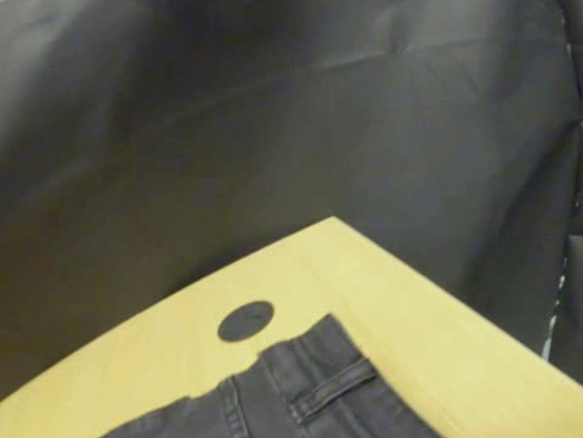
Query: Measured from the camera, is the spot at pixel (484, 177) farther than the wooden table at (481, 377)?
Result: Yep
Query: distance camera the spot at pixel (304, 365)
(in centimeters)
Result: Somewhere near 22.5 cm.
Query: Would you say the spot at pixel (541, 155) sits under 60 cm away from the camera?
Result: Yep
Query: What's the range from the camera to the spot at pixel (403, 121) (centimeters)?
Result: The camera is 44.2 cm from the spot at pixel (403, 121).
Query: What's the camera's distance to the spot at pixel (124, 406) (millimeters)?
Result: Roughly 270 mm from the viewpoint.
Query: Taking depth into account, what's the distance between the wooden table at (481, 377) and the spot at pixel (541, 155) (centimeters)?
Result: The distance is about 41.9 cm.
